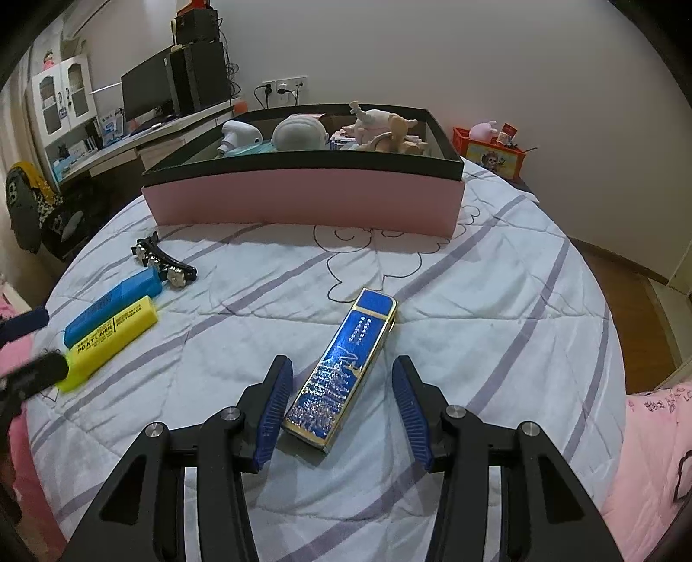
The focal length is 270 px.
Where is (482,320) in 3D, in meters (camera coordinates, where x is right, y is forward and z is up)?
(0.077, 0.129, -0.013)

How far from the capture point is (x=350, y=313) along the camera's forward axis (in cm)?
12.4

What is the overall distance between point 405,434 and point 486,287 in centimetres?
10.0

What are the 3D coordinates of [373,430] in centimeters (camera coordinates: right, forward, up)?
(1.4, 9.9, -5.5)

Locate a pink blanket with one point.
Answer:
[649,454]

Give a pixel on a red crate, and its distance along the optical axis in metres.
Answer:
(493, 151), 0.893 metres

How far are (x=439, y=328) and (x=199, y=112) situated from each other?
4.072 ft

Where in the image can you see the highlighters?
(110, 329)

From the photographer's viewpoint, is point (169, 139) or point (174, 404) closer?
point (174, 404)

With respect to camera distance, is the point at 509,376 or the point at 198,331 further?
the point at 198,331

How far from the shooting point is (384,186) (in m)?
0.164

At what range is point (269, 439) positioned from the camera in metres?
0.076

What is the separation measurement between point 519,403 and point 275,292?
0.472 feet

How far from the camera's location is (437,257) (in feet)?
0.539

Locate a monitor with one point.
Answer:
(147, 91)

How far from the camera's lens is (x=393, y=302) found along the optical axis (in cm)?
12.8

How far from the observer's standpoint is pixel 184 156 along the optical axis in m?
0.233

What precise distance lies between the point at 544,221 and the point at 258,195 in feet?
0.868

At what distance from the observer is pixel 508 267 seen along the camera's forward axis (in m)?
0.155

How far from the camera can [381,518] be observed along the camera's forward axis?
73mm

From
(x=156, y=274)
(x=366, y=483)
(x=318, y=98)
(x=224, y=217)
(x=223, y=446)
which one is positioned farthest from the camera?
(x=318, y=98)
